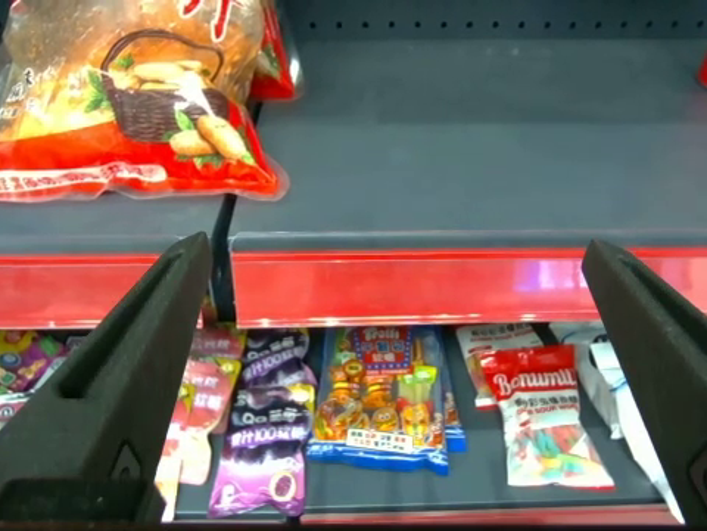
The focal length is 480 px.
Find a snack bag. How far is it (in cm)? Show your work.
Pixel: (380, 412)
Edge pixels: (320, 390), (443, 402)
Apparent size = √((443 - 320)² + (402 - 390)²) = 124 px
Physical size ≈ 12.9 cm
Depth = focal length · physical size / apparent size = 480 · 12.9 / 124 = 49.9 cm
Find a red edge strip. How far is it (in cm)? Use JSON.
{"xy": [402, 286], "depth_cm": 23.3}
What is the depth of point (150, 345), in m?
0.087
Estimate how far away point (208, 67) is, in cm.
24.7
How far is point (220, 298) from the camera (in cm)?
23.8
